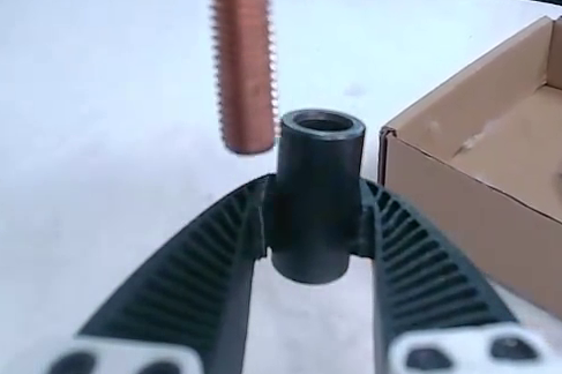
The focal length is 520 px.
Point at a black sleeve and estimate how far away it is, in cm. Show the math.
Location: (320, 148)
Edges: (307, 284), (324, 108)
Apparent span = sqrt((324 - 307)**2 + (284 - 108)**2) = 177 px
True span ~ 4.2 cm
Distance = focal length * true span / apparent span = 520 * 4.2 / 177 = 12.3 cm
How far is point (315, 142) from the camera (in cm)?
11.2
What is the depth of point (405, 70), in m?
0.35
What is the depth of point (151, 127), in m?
0.30
